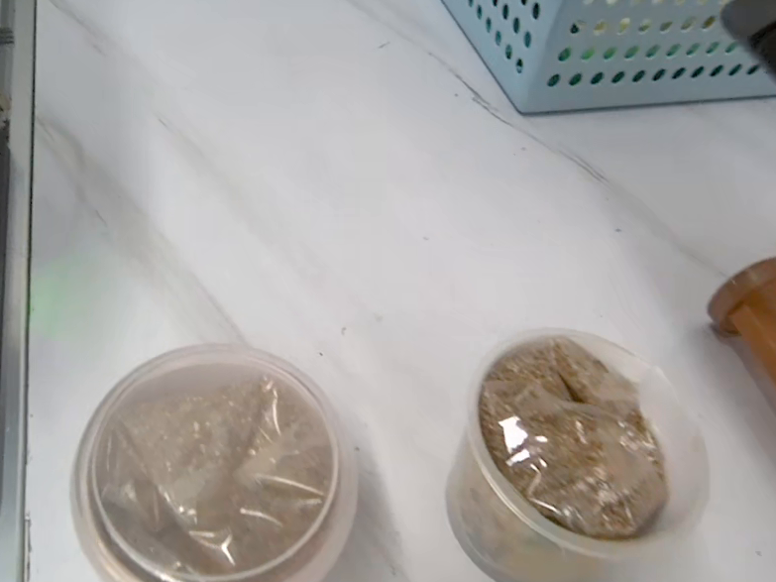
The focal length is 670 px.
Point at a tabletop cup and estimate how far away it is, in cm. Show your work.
Location: (212, 490)
Edges: (105, 579), (322, 398)
Apparent span = √((322 − 105)² + (579 − 398)²) = 283 px
Actual span ≈ 7.6 cm
Distance = focal length × actual span / apparent span = 670 × 7.6 / 283 = 18.0 cm
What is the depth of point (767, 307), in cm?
31.3
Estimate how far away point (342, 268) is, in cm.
32.6
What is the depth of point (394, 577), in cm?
24.1
